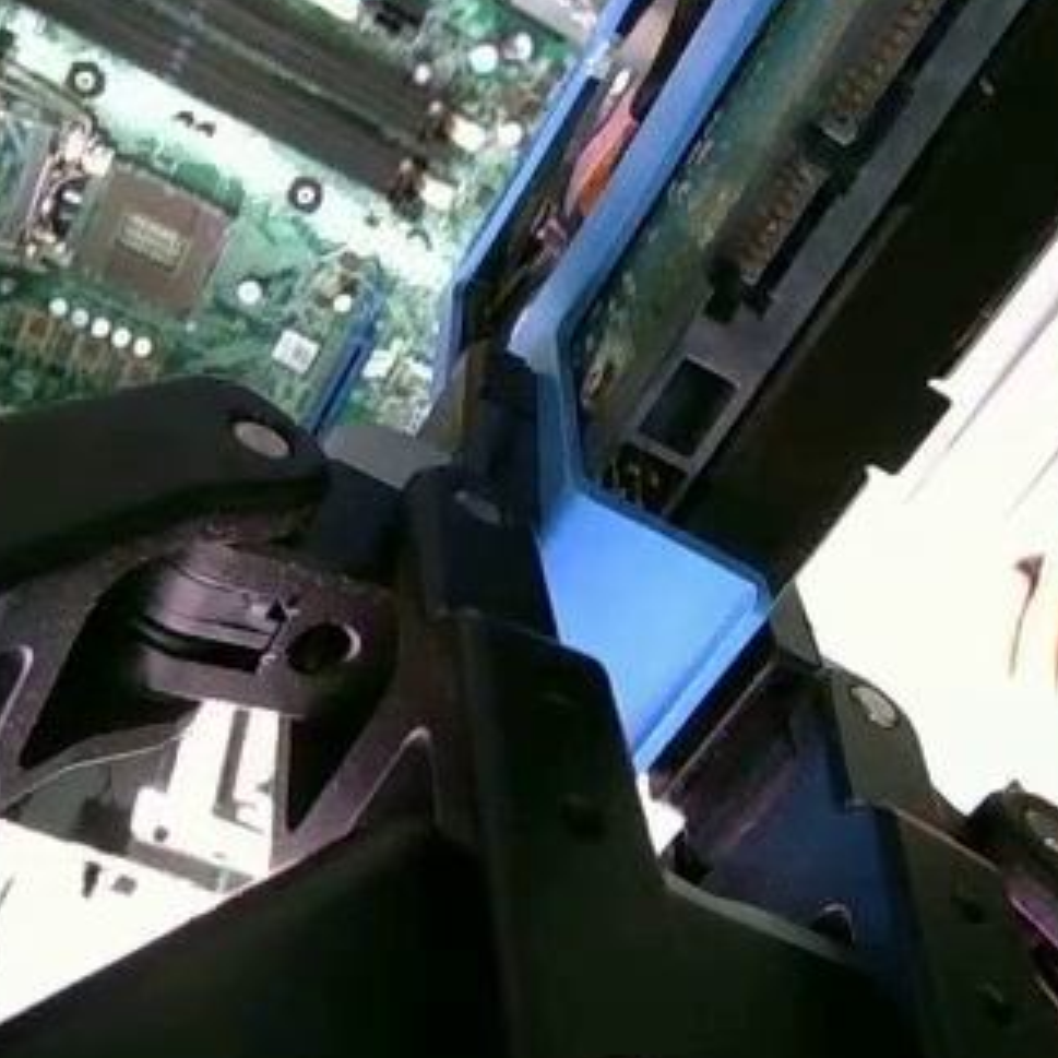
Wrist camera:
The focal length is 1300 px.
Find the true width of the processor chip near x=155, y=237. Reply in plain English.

I'd estimate 4 centimeters.

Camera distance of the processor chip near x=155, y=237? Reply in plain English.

Estimated at 42 centimeters.

